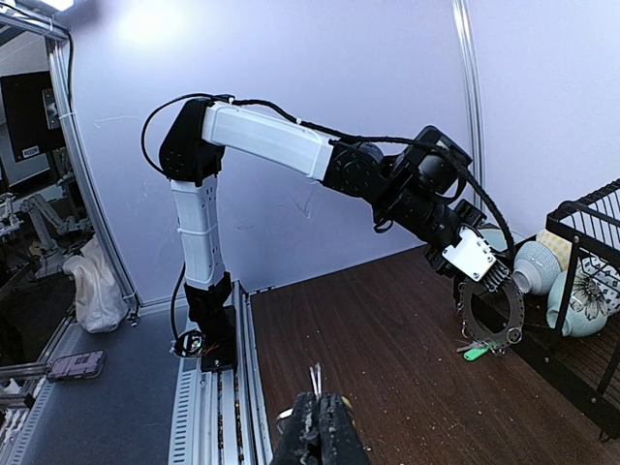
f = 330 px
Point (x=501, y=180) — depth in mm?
From the look of it, point (x=501, y=180) is 795 millimeters from the camera.

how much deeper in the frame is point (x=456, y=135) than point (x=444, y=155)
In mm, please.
With point (x=444, y=155) set to zero depth, point (x=456, y=135) sits at 486 millimeters.

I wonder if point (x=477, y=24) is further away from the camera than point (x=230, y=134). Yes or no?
Yes.

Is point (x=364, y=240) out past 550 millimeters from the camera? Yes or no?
Yes.

